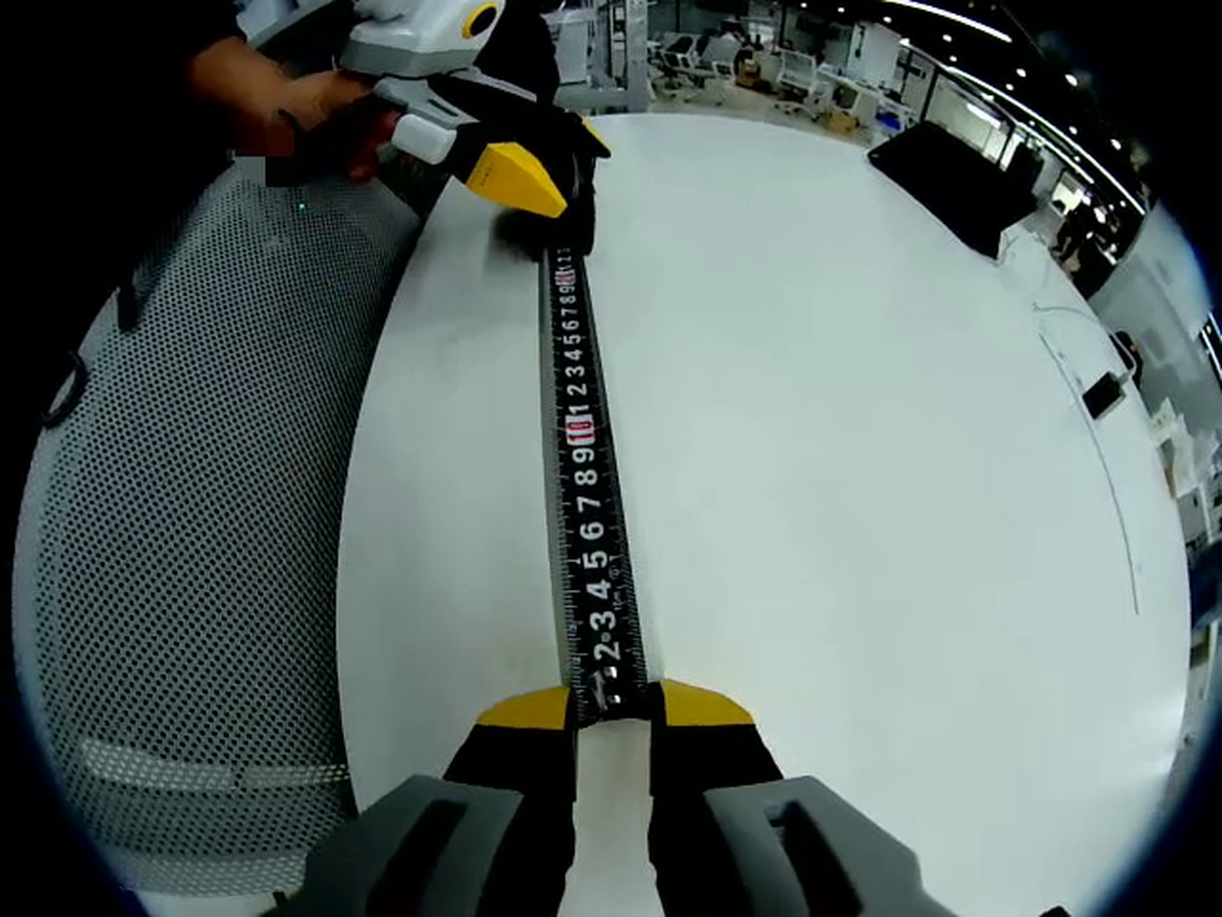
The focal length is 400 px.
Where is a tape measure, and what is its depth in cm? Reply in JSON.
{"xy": [592, 564], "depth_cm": 12.2}
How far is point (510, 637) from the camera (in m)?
0.133
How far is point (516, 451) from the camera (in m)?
0.161
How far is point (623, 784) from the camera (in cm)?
11.1
